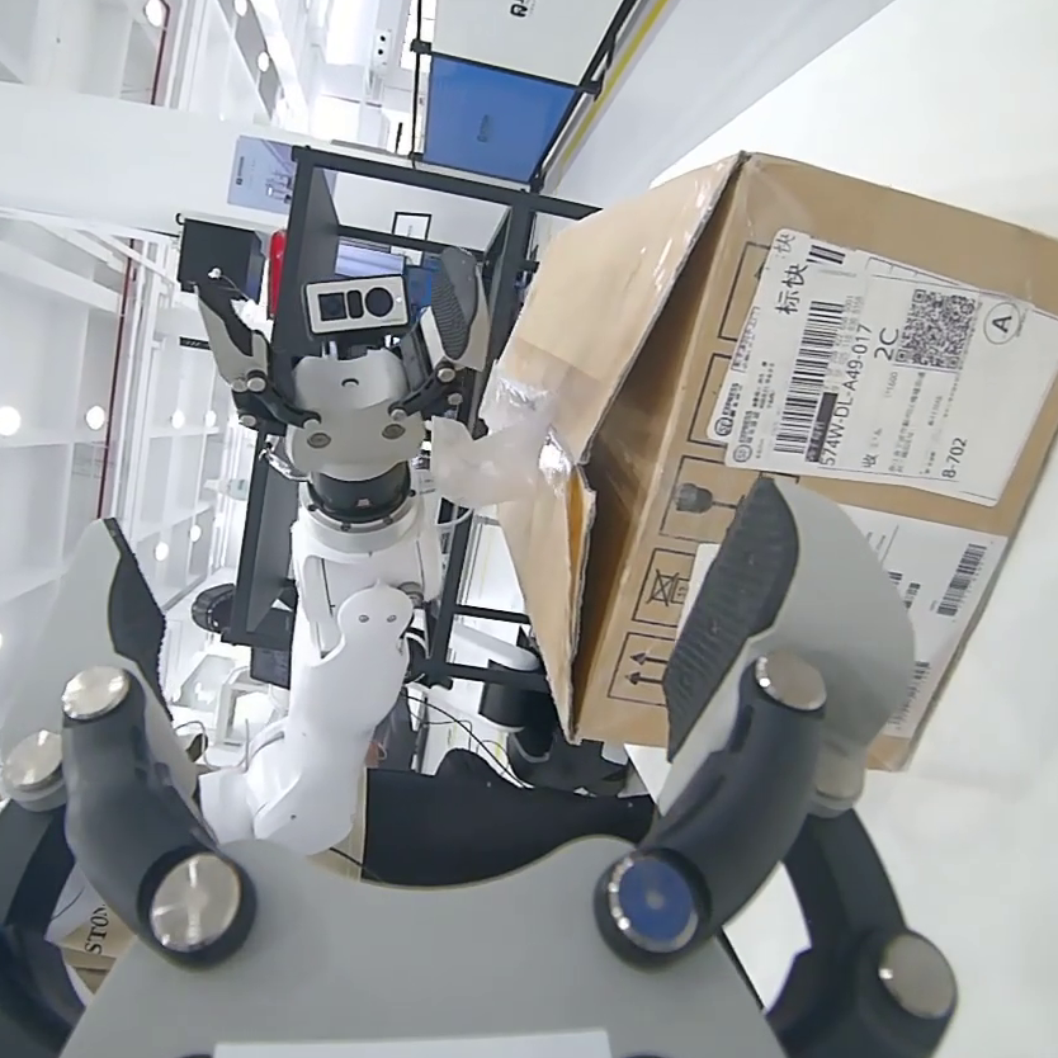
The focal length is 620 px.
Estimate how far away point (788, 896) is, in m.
0.342
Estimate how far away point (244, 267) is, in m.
3.825
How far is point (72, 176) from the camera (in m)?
3.636
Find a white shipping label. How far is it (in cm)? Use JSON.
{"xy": [869, 367], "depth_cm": 22.7}
